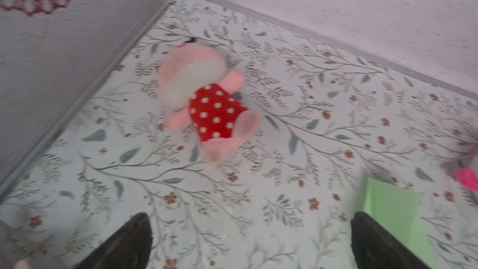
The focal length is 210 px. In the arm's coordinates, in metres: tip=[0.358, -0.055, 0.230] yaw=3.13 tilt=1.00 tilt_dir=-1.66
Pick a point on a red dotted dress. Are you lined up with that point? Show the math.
Red dotted dress: at (203, 99)
Going straight down, the gripper lands at: (231, 233)
Error right in the image ≈ -0.049 m
Error up in the image ≈ 0.154 m
Image right, in the arm's axes = (cos(yaw), sin(yaw)) = (cos(3.13), sin(3.13)) = (-1.000, 0.012)
Image up, in the arm's axes = (-sin(yaw), cos(yaw)) = (-0.012, -1.000)
Move = error right × image right + error up × image up = -0.049 × (-1.000, 0.012) + 0.154 × (-0.012, -1.000) = (0.047, -0.155) m
Target = tip + move = (0.358, -0.055) + (0.047, -0.155) = (0.405, -0.210) m
Distance to move = √(0.047² + (-0.155)²) = 0.162 m
Lined up (within 0.02 m)? 0.162 ≥ 0.02, so no
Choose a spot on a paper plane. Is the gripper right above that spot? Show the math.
Paper plane: at (392, 208)
Going straight down, the gripper lands at: (231, 233)
Error right in the image ≈ 0.243 m
Error up in the image ≈ 0.028 m
Image right, in the arm's axes = (cos(yaw), sin(yaw)) = (cos(3.13), sin(3.13)) = (-1.000, 0.012)
Image up, in the arm's axes = (-sin(yaw), cos(yaw)) = (-0.012, -1.000)
Move = error right × image right + error up × image up = 0.243 × (-1.000, 0.012) + 0.028 × (-0.012, -1.000) = (-0.243, -0.025) m
Target = tip + move = (0.358, -0.055) + (-0.243, -0.025) = (0.115, -0.080) m
Distance to move = √((-0.243)² + (-0.025)²) = 0.244 m
Lined up (within 0.02 m)? 0.244 ≥ 0.02, so no
